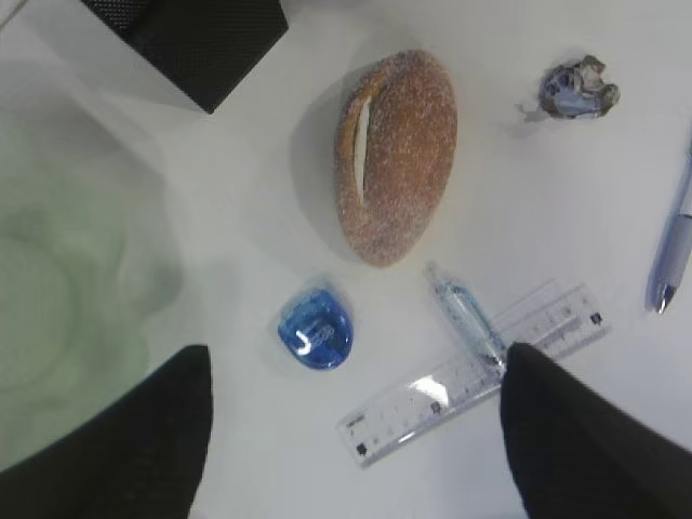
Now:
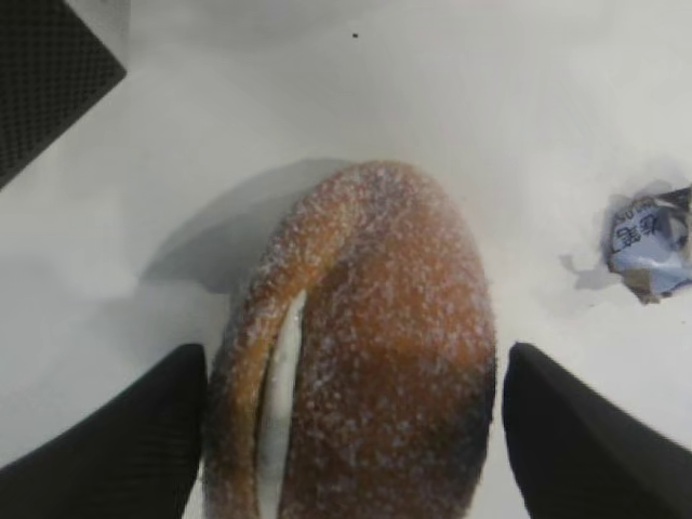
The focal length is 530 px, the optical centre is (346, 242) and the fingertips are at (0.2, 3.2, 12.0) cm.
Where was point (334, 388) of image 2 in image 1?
[382, 126]
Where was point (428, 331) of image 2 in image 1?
[419, 102]
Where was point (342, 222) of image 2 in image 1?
[386, 71]
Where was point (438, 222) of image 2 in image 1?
[428, 65]
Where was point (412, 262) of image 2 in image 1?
[414, 79]
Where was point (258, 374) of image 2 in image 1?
[353, 126]
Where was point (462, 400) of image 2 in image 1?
[434, 128]
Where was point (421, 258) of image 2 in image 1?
[418, 77]
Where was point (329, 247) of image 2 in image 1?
[380, 80]
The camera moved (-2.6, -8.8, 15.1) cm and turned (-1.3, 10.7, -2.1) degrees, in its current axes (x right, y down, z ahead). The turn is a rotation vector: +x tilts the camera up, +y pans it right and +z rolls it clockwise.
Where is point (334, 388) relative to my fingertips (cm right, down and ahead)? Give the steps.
Match in image 1: (382, 126)
Lens distortion: small
With the camera's turn undone = (382, 126) rotated by (1.3, -10.7, 2.1) degrees = (287, 112)
Parallax in y = 112 - 388 = -276 px
Pixels from centre = 112 - 242 = -130 px
Depth = (focal length × move down - pixels from centre × move ahead) / parallax = (530 × (-8.8) - (-130) × 15.1) / (-276) = (-4664 - (-1963)) / (-276) = -2701 / (-276) = 9.8 cm
Right of the camera = (x - centre x) × depth / focal length = (334 - 346) × 9.8 / 530 = -0.2 cm
Down from the camera = (y - centre y) × depth / focal length = (388 - 242) × 9.8 / 530 = 2.7 cm
From the fingertips = (right, down, depth) - fingertips = (-0.2, 2.7, 9.8) - (0.2, 3.2, 12.0) = (-0.4, -0.5, -2.2) cm
Would the fingertips close on that exact spot? maybe
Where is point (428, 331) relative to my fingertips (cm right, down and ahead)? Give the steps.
Match in image 1: (419, 102)
Lens distortion: small
With the camera's turn undone = (419, 102) rotated by (1.3, -10.7, 2.1) degrees = (325, 91)
Parallax in y = 91 - 331 = -240 px
Pixels from centre = 91 - 242 = -151 px
Depth = (focal length × move down - pixels from centre × move ahead) / parallax = (530 × (-8.8) - (-151) × 15.1) / (-240) = (-4664 - (-2280.1)) / (-240) = -2383.9 / (-240) = 9.9 cm
Right of the camera = (x - centre x) × depth / focal length = (428 - 346) × 9.9 / 530 = 1.5 cm
Down from the camera = (y - centre y) × depth / focal length = (331 - 242) × 9.9 / 530 = 1.7 cm
From the fingertips = (right, down, depth) - fingertips = (1.5, 1.7, 9.9) - (0.2, 3.2, 12.0) = (1.3, -1.5, -2.1) cm
Would the fingertips close on that exact spot? no
